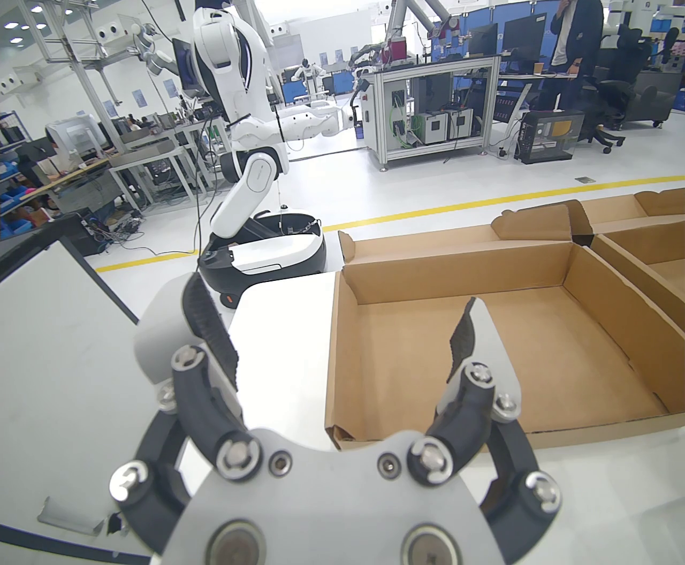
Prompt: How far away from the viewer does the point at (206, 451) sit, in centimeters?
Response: 6.3 cm.

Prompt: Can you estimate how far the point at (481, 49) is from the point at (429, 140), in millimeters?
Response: 1225 mm.

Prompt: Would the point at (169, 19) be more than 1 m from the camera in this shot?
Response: Yes.

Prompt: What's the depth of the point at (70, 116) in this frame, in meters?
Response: 3.618 m.

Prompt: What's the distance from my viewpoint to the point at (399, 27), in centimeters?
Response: 252.4 cm.

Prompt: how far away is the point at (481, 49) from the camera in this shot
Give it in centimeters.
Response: 269.3 cm.

